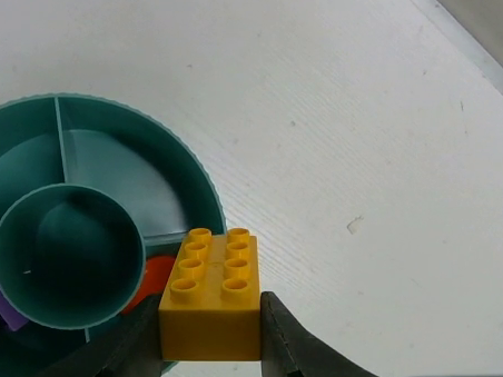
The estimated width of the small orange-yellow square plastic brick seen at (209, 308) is 3cm.
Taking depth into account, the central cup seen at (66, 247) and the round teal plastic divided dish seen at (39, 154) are 6cm apart.
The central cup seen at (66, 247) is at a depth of 26cm.
